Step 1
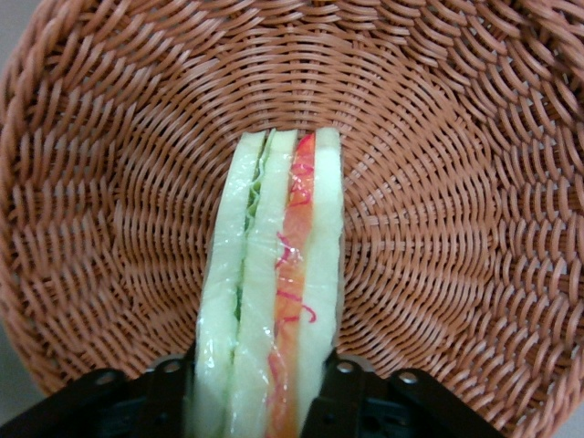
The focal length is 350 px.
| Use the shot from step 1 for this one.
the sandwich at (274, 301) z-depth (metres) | 0.123 |
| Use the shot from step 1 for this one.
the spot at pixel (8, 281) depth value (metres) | 0.167 |
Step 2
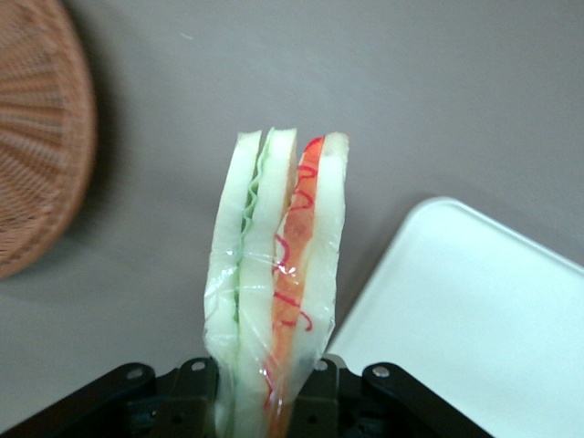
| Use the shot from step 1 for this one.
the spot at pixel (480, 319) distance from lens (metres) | 0.200 |
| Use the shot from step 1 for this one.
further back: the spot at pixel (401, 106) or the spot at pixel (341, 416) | spot at pixel (401, 106) |
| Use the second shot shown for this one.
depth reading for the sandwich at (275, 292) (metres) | 0.124 |
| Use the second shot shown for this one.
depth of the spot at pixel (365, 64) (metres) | 0.298 |
